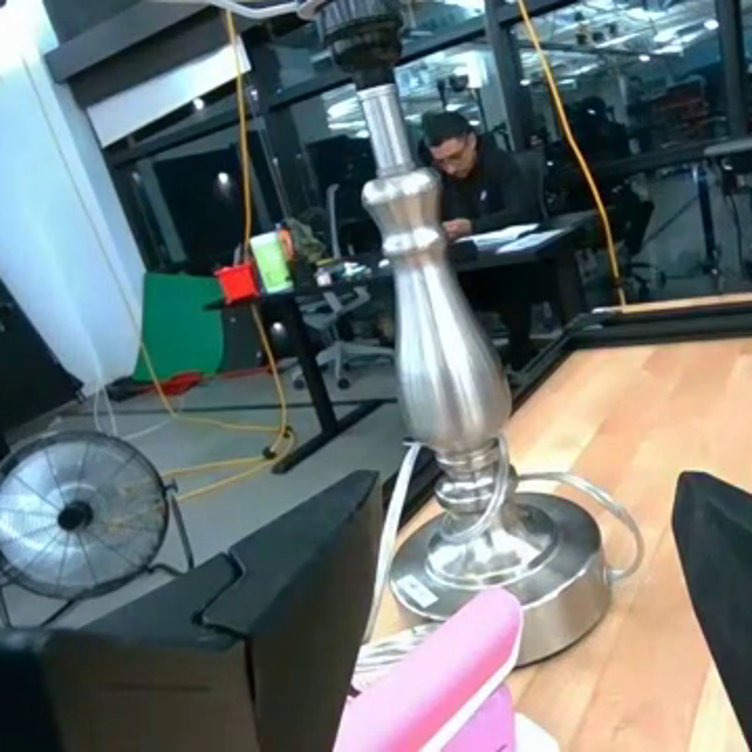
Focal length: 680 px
Operator: Horizontal alignment with the pink stapler near 437,707 requires moving which way, left or right?
Robot: left
Operator: How far must you still advance to be level with the pink stapler near 437,707, in mm?
Robot: about 92mm
